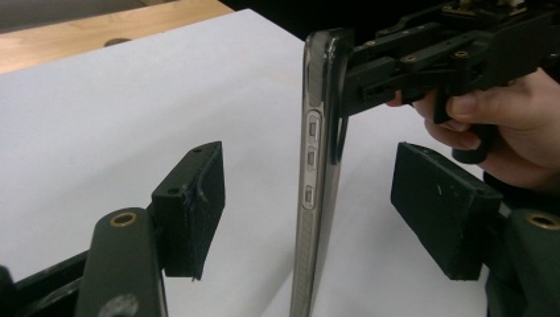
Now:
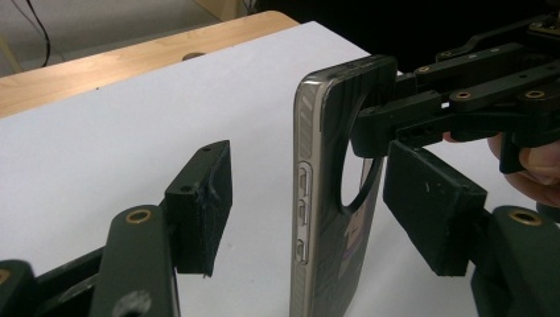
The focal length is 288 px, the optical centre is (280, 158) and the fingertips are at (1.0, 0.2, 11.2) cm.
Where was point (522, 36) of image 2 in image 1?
[437, 17]
